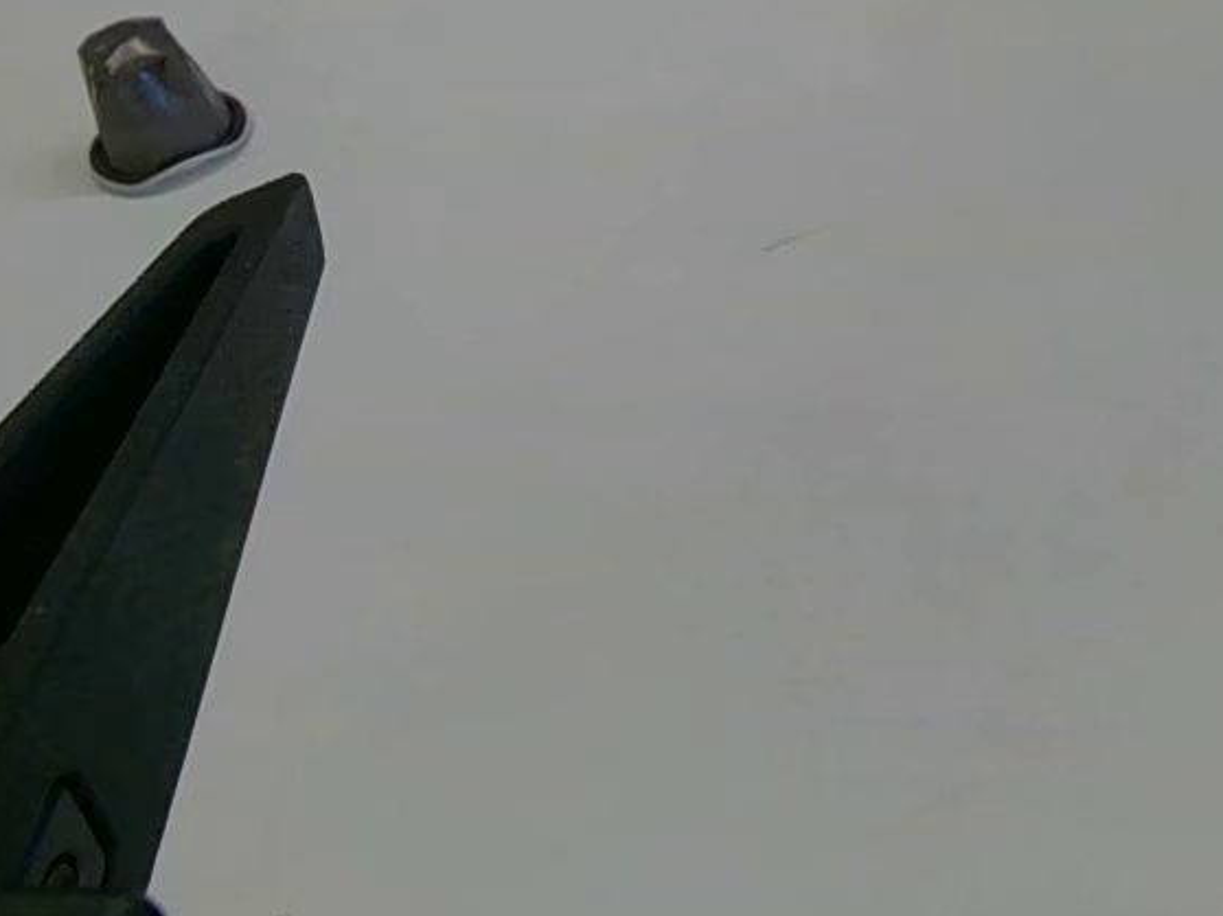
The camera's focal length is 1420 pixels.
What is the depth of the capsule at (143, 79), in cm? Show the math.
Actual size ≈ 3.1 cm
Endpoints: (120, 22), (181, 170)
Size in pixels = sqrt((181 - 120)^2 + (170 - 22)^2) = 160 px
Depth = focal length * actual size / size in pixels = 1420 * 3.1 / 160 = 27.5 cm
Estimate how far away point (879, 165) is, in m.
0.28
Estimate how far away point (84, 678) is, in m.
0.08
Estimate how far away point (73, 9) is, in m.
0.36
